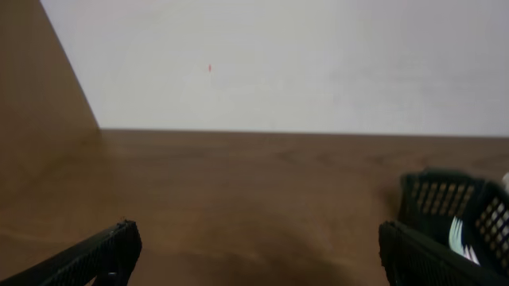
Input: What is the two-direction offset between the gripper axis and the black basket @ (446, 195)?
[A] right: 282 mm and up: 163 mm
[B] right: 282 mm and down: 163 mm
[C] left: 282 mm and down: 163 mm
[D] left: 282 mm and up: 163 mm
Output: B
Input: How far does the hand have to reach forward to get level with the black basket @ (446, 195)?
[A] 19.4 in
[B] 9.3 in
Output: B
